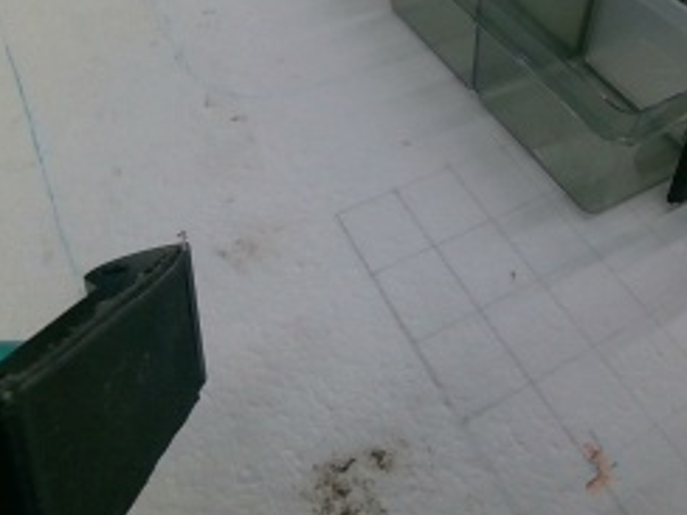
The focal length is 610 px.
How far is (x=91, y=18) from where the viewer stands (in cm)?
25.0

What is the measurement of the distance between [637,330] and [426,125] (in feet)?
0.312

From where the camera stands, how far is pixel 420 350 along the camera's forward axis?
15.5 cm

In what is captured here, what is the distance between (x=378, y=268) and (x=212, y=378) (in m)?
0.051

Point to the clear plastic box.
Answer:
(679, 26)

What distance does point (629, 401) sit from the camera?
141mm

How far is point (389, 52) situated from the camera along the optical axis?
0.227 metres

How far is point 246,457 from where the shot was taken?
0.471ft

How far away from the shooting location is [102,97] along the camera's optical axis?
22.1 cm

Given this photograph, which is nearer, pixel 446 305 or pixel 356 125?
pixel 446 305

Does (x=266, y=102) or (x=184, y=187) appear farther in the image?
(x=266, y=102)

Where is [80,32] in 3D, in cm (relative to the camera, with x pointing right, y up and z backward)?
(-9.9, 8.6, -24.5)

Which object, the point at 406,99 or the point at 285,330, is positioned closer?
the point at 285,330

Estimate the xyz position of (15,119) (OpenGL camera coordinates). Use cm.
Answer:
(-10.7, 4.6, -21.8)

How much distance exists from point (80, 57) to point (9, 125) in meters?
0.038

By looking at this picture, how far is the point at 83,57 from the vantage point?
0.773 feet

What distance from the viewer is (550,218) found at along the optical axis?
17.5 centimetres

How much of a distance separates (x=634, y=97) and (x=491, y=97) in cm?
5.0
